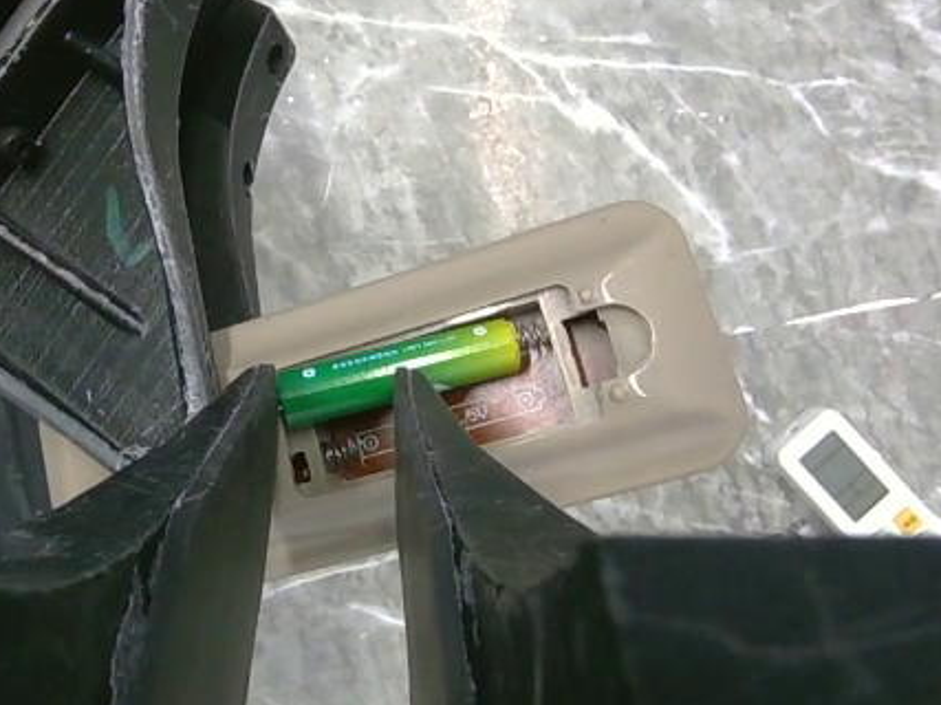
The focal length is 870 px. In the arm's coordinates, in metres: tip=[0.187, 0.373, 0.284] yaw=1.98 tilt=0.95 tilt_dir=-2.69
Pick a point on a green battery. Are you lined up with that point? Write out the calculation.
Green battery: pixel (461, 355)
Spot straight below the gripper: (333, 390)
Offset right in the image ≈ 0.022 m
Offset up in the image ≈ 0.006 m
Image right, in the arm's axes = (cos(yaw), sin(yaw)) = (cos(1.98), sin(1.98)) = (-0.398, 0.917)
Image up, in the arm's axes = (-sin(yaw), cos(yaw)) = (-0.917, -0.398)
Move = offset right × image right + offset up × image up = 0.022 × (-0.398, 0.917) + 0.006 × (-0.917, -0.398) = (-0.014, 0.018) m
Target = tip + move = (0.187, 0.373) + (-0.014, 0.018) = (0.173, 0.391) m
Distance to move = √((-0.014)² + 0.018²) = 0.023 m
Lined up (within 0.02 m)? 0.023 ≥ 0.02, so no
